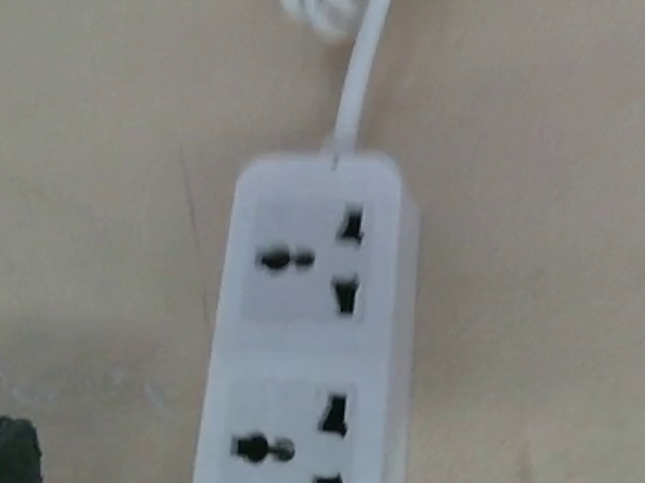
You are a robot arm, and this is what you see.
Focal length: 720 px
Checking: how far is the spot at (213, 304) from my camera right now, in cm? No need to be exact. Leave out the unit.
23
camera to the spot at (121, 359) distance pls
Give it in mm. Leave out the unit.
237
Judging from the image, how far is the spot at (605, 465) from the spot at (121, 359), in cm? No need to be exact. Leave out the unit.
15
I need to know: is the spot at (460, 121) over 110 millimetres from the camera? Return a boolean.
True
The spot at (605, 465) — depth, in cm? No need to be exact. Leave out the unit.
19
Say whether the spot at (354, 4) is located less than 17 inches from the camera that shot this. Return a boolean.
True
